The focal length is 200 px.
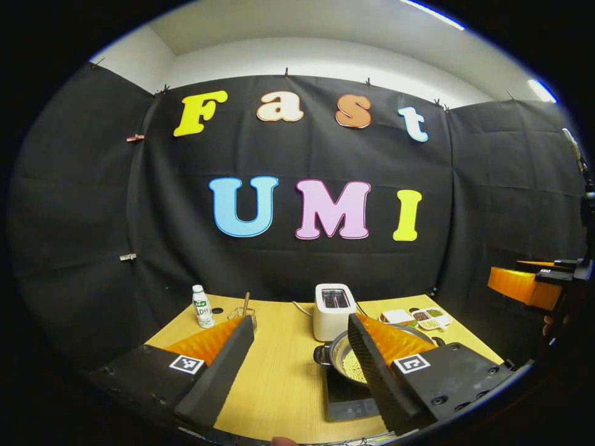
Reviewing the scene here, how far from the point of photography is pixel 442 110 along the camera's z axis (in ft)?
2.758

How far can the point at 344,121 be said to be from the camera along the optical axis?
2.942 feet

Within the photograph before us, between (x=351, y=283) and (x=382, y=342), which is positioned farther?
(x=351, y=283)

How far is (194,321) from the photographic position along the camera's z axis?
0.626 metres

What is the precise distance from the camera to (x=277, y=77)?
2.755 ft

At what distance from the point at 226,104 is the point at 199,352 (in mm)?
1178

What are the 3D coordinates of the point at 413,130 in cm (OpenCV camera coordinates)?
(66.0, -61.3, 89.0)

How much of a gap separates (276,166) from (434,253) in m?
1.055

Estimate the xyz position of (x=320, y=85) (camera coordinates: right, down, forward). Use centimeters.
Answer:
(11.5, -87.0, 85.6)

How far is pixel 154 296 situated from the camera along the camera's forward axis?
0.816m

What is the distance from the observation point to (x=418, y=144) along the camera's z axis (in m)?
0.897

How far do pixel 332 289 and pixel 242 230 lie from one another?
52.4 cm

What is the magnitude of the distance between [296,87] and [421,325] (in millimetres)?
1383

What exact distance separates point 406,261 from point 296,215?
2.209 feet

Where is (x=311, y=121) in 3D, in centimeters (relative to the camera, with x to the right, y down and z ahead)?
(6.5, -58.2, 89.3)

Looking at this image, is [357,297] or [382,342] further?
[357,297]

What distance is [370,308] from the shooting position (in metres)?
0.751

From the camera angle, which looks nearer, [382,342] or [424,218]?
[382,342]

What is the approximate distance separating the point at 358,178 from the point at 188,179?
2.816 ft

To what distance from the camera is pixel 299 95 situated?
2.840ft

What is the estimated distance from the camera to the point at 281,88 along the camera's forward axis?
33.64 inches
